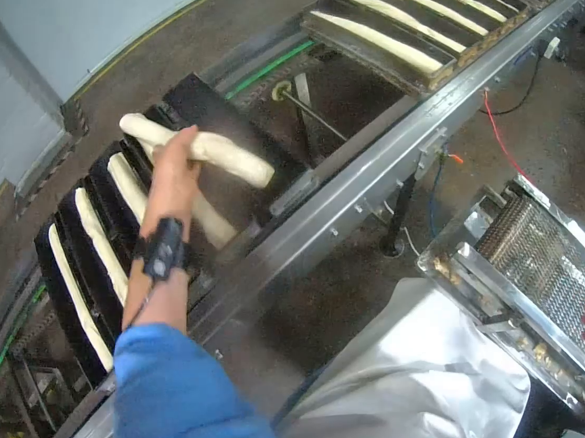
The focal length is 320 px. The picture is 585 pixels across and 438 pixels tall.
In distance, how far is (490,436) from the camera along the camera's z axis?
408 mm

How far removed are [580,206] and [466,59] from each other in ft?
4.302

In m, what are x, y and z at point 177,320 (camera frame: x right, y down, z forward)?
(-0.140, 0.117, 0.352)

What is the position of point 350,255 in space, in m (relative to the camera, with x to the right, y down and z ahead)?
(0.238, 0.153, 1.311)

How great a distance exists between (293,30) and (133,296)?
26.03 inches

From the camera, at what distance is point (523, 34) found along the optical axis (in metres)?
0.591

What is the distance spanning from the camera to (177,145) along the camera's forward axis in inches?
16.18

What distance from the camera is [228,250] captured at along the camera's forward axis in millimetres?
478

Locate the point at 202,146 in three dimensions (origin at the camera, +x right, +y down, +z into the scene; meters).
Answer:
(-0.144, -0.112, 0.488)

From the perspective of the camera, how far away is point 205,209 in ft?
1.656

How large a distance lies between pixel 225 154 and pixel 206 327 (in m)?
0.277

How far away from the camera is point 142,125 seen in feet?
1.774

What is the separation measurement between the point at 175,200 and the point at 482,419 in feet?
2.077

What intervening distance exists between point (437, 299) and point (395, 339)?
0.155m

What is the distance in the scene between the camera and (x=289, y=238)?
519mm

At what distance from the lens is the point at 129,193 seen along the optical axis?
54.6 centimetres

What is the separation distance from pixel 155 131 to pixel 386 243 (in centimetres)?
98.5

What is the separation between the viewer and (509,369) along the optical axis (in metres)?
0.556
